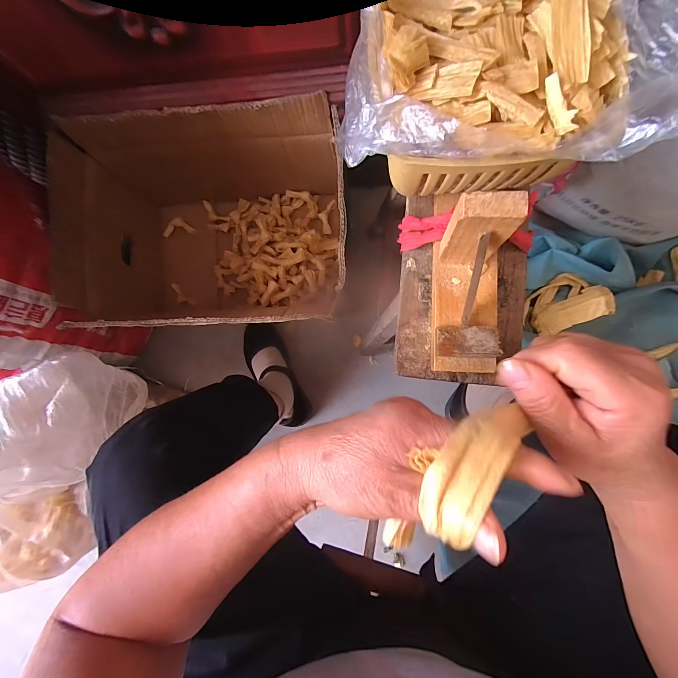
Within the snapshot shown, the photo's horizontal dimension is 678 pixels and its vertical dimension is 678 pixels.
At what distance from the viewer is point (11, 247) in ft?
1.355

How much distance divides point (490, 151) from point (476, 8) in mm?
133

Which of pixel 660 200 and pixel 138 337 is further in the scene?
pixel 138 337

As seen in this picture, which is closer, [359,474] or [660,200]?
[359,474]

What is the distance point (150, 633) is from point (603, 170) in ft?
2.374

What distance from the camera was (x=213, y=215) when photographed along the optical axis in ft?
2.290

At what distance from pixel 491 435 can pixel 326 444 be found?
0.086m

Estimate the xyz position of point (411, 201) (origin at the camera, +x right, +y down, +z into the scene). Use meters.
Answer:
(0.079, -0.149, 0.347)

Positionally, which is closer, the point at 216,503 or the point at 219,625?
the point at 216,503

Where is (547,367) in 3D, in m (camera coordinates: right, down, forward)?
(0.115, 0.016, 0.176)

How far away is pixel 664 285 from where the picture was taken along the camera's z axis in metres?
0.564

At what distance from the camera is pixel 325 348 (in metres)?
0.712

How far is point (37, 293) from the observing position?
46.6 cm

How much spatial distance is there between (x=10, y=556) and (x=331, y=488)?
724 millimetres

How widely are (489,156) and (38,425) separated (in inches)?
21.57

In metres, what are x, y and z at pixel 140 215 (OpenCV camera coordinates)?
(-0.410, -0.255, 0.662)

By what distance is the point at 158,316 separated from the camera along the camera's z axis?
72.0 cm

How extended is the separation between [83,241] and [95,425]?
31.5 centimetres

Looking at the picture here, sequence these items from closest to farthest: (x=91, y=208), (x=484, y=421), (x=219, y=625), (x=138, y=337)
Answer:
(x=484, y=421) < (x=219, y=625) < (x=91, y=208) < (x=138, y=337)

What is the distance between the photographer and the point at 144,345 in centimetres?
73.1

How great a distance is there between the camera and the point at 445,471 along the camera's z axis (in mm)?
151

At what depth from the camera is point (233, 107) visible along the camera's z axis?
1.489 ft

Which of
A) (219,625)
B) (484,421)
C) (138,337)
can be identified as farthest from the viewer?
(138,337)
